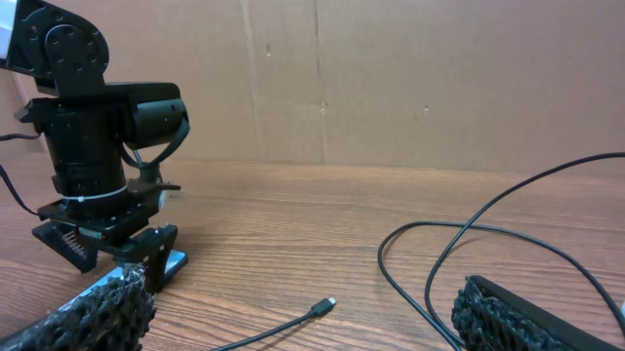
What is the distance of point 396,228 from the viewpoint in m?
0.431

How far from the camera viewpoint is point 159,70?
0.685m

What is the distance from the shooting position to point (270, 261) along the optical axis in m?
0.392

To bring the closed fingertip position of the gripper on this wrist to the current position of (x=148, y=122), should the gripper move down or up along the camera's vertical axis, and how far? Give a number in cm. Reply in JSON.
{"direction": "up", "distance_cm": 8.7}

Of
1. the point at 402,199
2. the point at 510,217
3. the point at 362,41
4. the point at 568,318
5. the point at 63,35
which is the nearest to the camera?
the point at 63,35

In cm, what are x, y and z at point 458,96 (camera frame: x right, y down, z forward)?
(25.3, -13.3, 53.6)

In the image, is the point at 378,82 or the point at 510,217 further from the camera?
the point at 378,82

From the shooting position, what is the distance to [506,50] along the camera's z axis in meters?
0.490

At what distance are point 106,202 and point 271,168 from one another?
37.1cm

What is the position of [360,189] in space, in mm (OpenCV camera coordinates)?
(87, 27, 543)

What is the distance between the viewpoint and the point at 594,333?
0.272m

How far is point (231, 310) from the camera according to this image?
0.328 m

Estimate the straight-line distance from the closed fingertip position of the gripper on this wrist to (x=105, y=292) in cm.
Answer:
5.3

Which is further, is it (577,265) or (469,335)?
(577,265)

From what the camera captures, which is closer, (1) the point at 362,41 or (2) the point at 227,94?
(1) the point at 362,41

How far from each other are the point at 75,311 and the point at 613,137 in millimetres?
684

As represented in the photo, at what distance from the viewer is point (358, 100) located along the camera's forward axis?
1.932ft

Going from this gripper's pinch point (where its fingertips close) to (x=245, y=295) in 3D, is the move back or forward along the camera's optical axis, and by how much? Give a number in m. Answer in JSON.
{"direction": "forward", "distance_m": 0.250}

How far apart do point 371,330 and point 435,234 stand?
0.175 m

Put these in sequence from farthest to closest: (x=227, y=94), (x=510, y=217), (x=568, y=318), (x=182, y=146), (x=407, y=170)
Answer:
1. (x=182, y=146)
2. (x=227, y=94)
3. (x=407, y=170)
4. (x=510, y=217)
5. (x=568, y=318)

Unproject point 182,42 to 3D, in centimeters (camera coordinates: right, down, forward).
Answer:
(-26.1, -27.0, 64.4)

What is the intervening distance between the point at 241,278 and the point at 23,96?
0.862 meters

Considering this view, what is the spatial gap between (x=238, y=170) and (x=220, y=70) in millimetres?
207

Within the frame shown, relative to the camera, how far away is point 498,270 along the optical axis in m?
0.348

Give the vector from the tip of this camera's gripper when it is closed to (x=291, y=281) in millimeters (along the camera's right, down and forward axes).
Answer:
(-20, 87, 264)

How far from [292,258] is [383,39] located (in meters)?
0.392

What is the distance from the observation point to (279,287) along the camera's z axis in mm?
353
